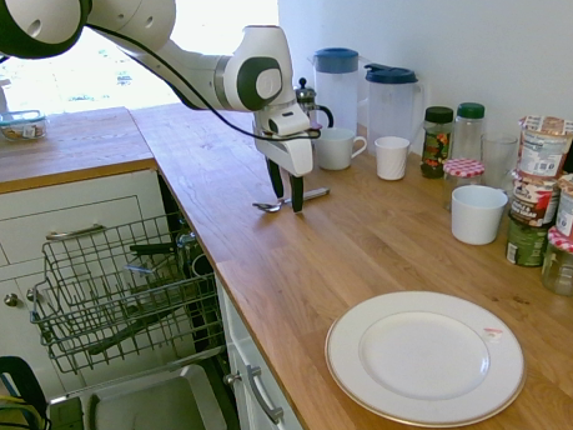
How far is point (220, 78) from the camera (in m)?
0.779
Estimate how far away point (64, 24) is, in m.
0.450
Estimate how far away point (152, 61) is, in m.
0.736
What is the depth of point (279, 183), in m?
1.046
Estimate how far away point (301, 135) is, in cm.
88.4
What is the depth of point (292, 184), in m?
0.952
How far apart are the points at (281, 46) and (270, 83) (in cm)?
8.2
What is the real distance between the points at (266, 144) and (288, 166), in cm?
10.3
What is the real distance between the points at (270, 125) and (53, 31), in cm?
45.8
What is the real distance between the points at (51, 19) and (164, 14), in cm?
18.7
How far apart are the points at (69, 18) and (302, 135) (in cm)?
46.8
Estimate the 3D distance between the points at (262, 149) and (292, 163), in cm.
15.7
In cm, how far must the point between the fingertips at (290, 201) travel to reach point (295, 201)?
5.7
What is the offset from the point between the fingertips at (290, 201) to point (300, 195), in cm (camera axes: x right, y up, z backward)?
2.7, 0.5, 5.7
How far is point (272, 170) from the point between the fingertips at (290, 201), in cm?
7.5
